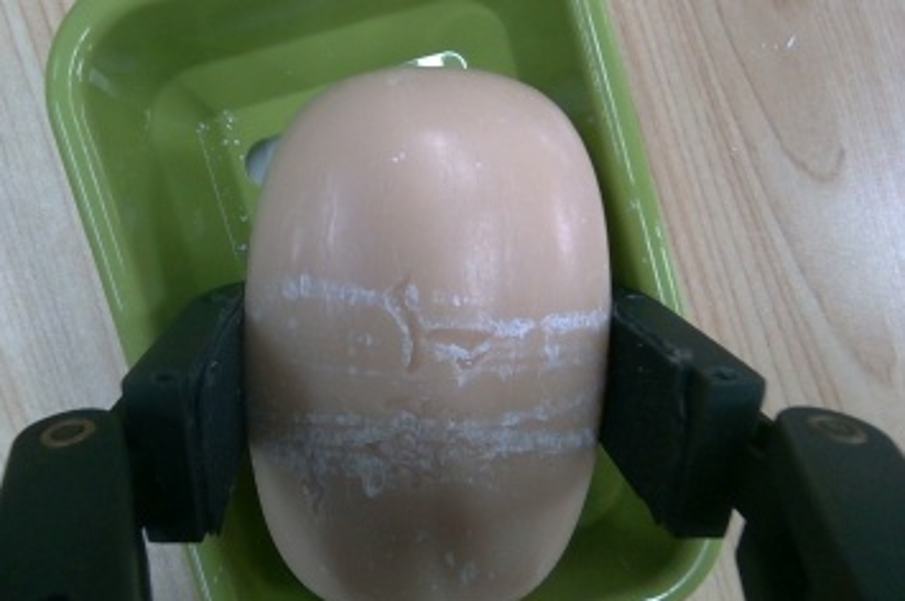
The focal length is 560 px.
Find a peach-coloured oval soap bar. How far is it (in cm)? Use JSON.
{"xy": [427, 299], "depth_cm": 7.3}
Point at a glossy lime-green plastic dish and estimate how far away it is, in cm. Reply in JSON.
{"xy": [187, 77], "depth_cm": 10.7}
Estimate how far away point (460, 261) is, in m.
0.073
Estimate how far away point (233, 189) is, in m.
0.115
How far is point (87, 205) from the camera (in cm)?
9.1
